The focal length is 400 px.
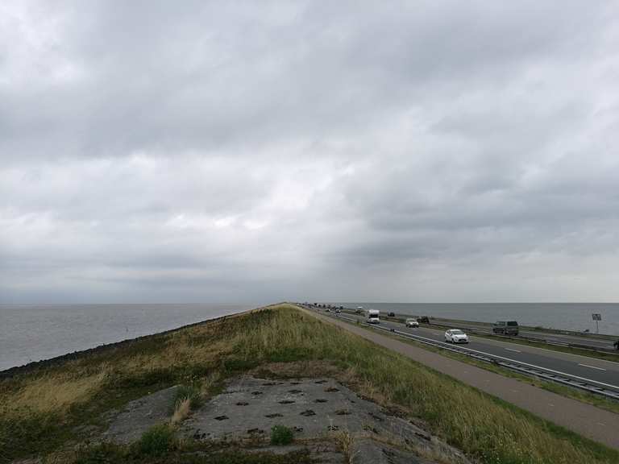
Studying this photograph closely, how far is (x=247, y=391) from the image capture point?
16672 mm

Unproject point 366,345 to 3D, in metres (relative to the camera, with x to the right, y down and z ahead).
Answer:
(4.44, 8.85, 31.56)

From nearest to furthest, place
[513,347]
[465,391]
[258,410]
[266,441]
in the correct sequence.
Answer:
[266,441] < [258,410] < [465,391] < [513,347]

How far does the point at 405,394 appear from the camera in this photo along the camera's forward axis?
1655cm

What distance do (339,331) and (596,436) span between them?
97.4 feet

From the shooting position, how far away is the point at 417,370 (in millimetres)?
20969

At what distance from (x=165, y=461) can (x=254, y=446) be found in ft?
6.61

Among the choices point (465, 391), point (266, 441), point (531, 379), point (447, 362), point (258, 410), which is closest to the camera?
point (266, 441)

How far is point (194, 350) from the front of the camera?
28.0 metres

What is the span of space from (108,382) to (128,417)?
6580 millimetres

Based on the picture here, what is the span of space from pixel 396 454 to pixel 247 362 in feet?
48.4

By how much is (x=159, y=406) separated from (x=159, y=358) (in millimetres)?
12013

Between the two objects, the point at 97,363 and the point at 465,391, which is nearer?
the point at 465,391

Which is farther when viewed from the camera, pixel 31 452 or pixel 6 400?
pixel 6 400

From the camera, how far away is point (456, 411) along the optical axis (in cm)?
1400

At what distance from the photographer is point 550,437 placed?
12.1m

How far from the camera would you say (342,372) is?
19875 millimetres

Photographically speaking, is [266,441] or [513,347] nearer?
[266,441]

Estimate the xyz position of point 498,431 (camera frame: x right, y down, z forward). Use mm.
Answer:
(5686, 6001, 12148)

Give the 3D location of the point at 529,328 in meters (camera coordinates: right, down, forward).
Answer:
(34.97, 15.28, 64.06)

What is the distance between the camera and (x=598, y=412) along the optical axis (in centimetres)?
1540

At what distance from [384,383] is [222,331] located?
92.0 ft

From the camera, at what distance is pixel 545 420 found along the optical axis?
46.5 ft
